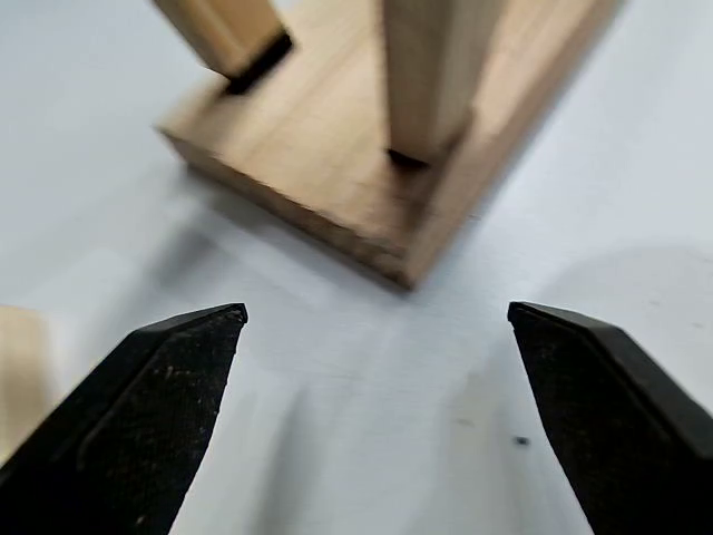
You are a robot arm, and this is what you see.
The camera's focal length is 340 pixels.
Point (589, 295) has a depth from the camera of 4.6 inches.
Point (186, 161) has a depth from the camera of 7.2 inches.
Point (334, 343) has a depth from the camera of 4.9 inches.
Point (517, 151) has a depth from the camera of 5.9 inches.
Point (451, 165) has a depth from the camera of 4.9 inches.
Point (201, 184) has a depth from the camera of 6.9 inches.
